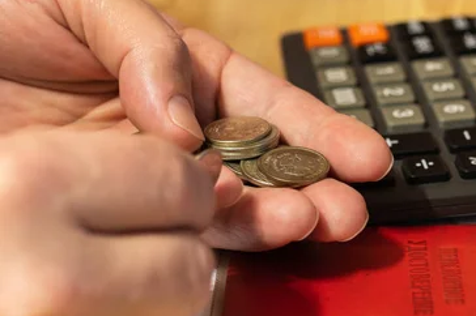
Operator: camera to the pile of coins near 263,153 distance pls
(in centimeters) Leave out the unit.
Robot: 42.4
Operator: Work out how far the calculator button near 412,144 is from the camera's viewpoint. (in centimeters) Leave out the unit.
Robot: 45.2
